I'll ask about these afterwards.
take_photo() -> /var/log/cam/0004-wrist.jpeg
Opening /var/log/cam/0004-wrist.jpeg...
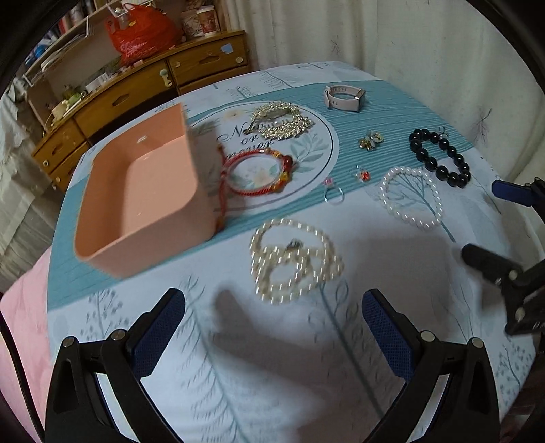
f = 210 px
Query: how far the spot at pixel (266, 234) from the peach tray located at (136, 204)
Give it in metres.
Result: 0.145 metres
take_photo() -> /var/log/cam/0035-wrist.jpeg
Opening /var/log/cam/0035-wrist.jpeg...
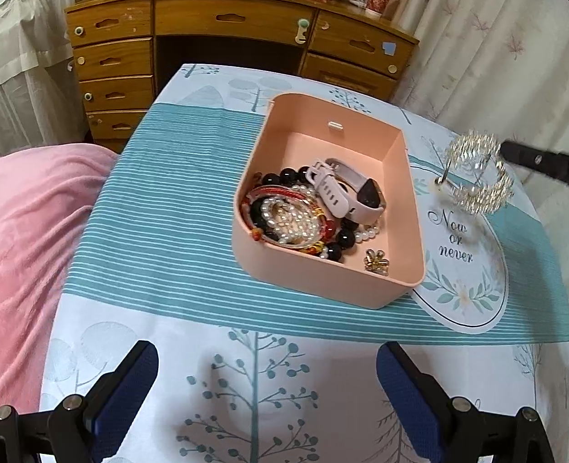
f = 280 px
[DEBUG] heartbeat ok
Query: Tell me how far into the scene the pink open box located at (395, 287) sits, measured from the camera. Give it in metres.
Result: 0.157 metres
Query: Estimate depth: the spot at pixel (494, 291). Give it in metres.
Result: 0.235 metres
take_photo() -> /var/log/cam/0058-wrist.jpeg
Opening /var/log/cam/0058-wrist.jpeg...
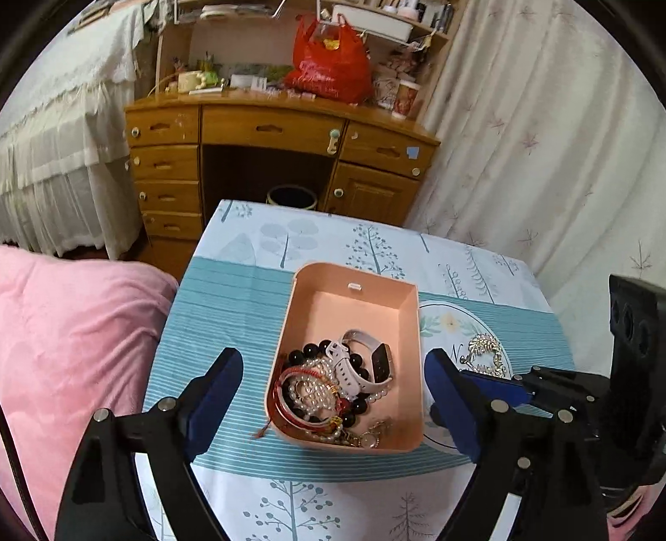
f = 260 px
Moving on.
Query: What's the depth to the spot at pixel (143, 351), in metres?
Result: 0.355 metres
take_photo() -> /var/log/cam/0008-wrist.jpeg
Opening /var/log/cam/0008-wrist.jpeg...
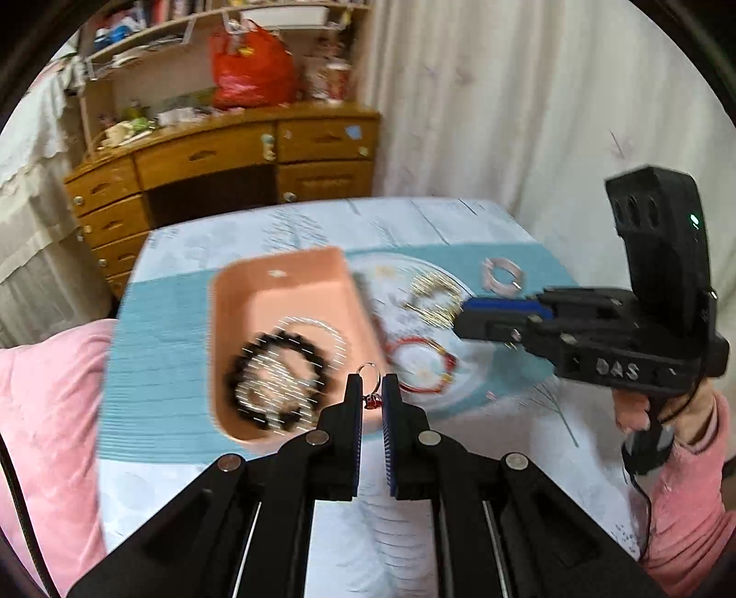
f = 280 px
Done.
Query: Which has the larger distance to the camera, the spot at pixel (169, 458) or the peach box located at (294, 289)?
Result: the peach box located at (294, 289)
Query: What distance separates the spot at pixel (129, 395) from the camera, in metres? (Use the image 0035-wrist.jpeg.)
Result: 0.073 metres
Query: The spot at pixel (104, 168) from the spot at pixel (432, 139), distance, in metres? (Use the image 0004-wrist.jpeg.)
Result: 0.420 metres
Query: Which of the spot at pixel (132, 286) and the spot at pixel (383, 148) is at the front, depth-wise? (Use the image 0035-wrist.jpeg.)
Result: the spot at pixel (132, 286)
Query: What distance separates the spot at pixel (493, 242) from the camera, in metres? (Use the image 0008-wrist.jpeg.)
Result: 0.417 metres
